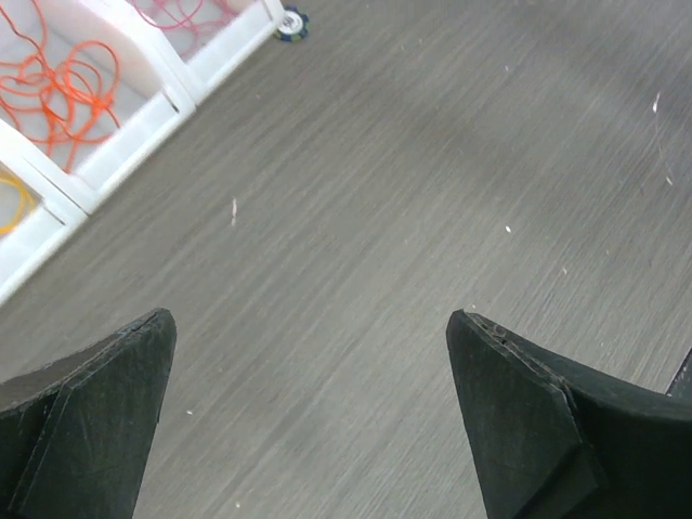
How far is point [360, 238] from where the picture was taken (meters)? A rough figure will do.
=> Close to 0.40 meters.
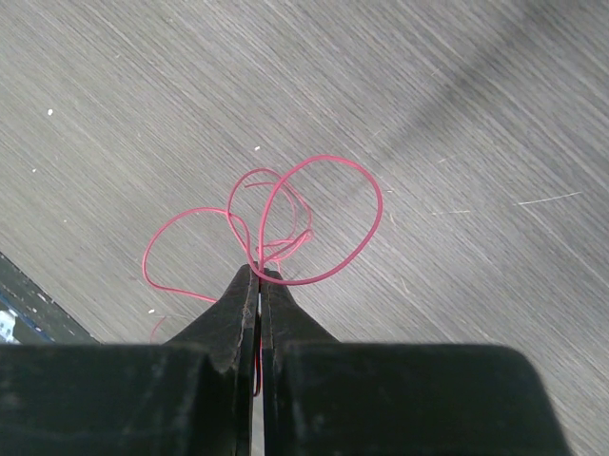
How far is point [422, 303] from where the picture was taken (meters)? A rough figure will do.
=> Close to 0.28 meters.
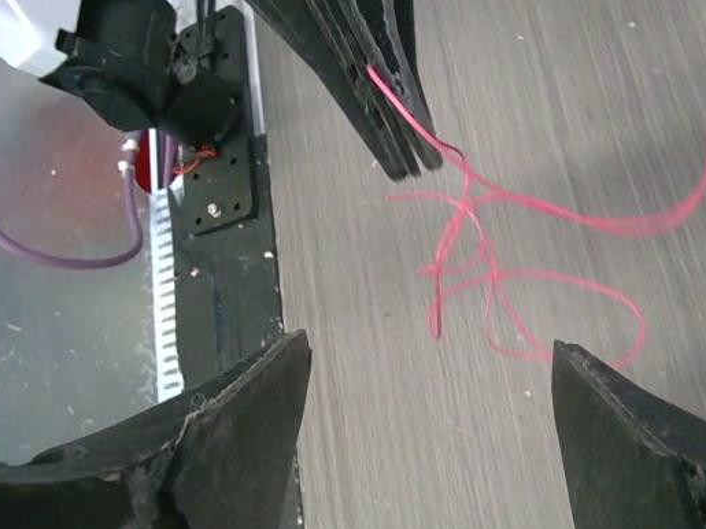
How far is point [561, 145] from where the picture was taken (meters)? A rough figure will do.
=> Close to 0.37 meters.
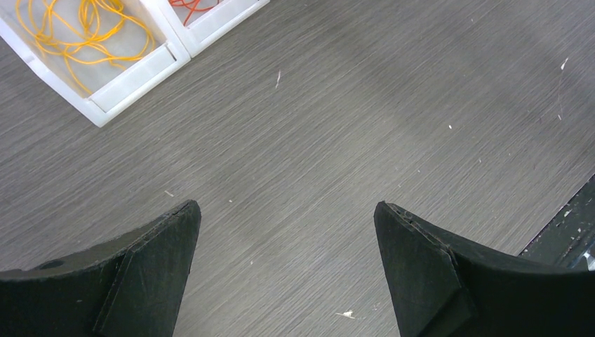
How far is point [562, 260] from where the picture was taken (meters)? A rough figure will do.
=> Close to 0.41 meters.
